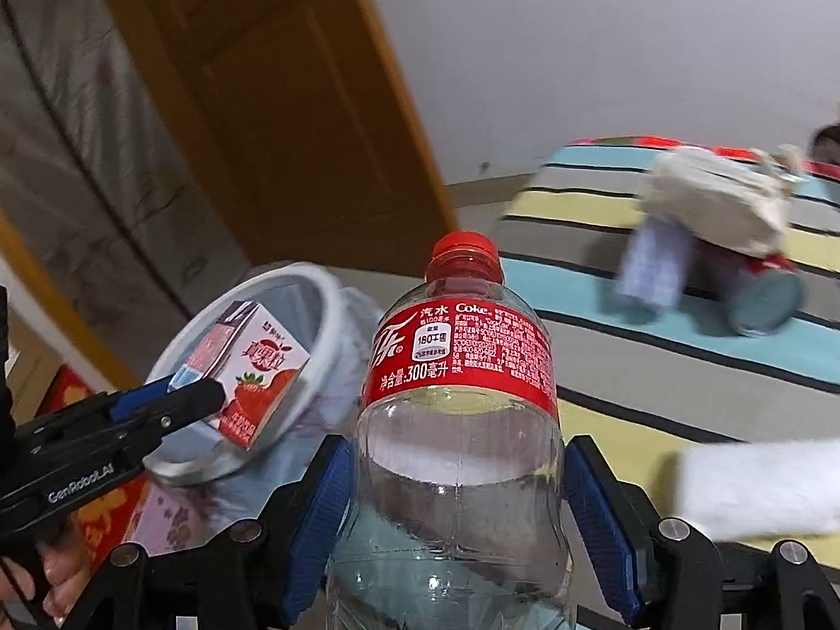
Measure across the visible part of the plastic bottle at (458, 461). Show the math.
Actual span ≈ 5.2 cm
Edge pixels: (357, 465), (561, 457)
Span in the image = √((561 - 357)² + (465 - 457)²) = 204 px
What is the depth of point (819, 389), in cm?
17.3
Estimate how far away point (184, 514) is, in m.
0.816
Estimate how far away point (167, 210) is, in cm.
125.1
